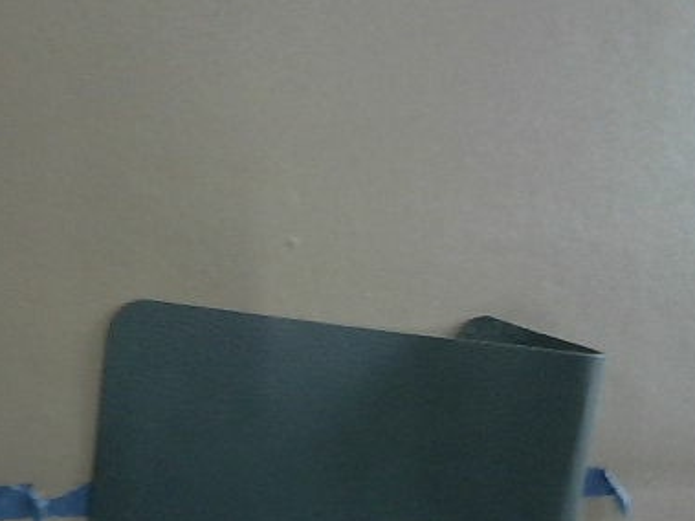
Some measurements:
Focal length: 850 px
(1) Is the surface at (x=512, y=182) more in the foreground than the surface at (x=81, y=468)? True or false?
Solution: false
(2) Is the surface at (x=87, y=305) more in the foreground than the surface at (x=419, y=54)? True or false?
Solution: true
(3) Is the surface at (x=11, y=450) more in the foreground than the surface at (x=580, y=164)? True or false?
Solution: true
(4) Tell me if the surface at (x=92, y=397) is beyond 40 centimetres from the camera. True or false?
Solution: false
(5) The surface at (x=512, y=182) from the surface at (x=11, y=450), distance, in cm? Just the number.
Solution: 17.5
